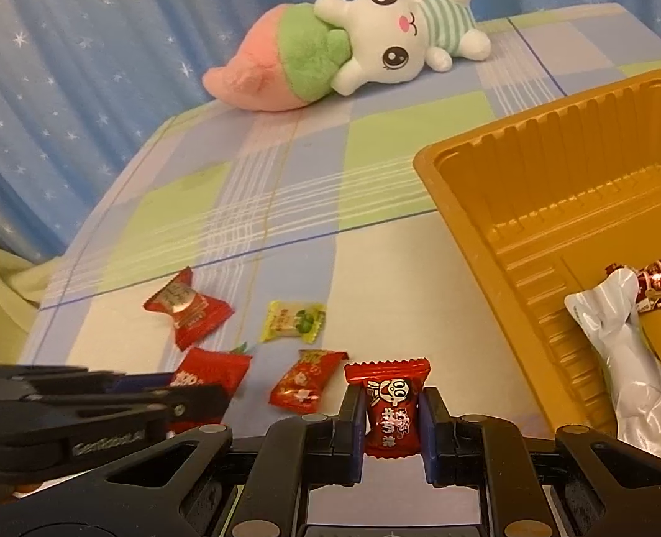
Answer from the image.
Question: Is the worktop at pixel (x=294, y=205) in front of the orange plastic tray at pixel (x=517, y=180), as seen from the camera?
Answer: no

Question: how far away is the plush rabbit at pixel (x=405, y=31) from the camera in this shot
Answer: around 46.6 cm

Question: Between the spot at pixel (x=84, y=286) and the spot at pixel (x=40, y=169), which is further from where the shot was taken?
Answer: the spot at pixel (x=40, y=169)

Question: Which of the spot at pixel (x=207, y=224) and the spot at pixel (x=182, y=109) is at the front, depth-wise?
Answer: the spot at pixel (x=207, y=224)

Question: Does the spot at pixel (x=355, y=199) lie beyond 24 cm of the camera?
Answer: yes

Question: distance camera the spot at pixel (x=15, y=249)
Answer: around 118.6 cm

